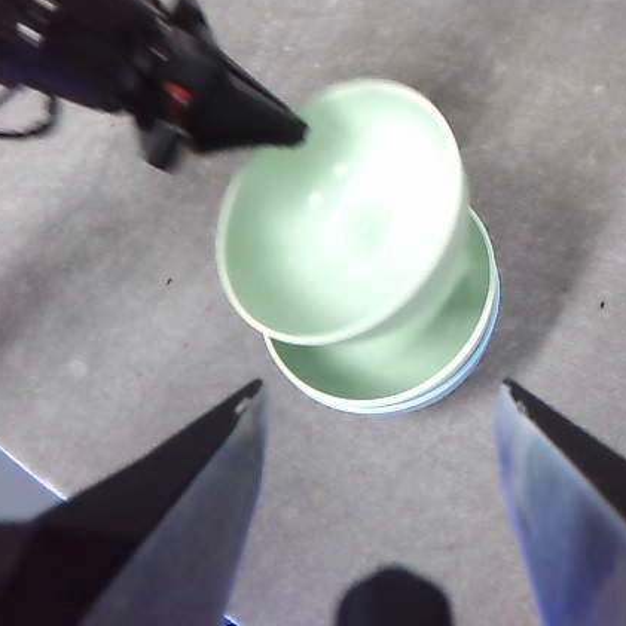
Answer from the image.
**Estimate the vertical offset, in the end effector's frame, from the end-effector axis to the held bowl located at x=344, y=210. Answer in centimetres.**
3.2cm down

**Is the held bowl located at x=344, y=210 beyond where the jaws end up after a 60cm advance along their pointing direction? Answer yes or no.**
no

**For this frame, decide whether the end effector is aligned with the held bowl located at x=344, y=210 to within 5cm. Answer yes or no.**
yes

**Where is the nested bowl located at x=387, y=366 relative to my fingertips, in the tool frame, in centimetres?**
0.3cm right, 11.8cm down, 21.8cm forward

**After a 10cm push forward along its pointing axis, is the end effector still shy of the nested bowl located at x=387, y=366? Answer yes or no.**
yes

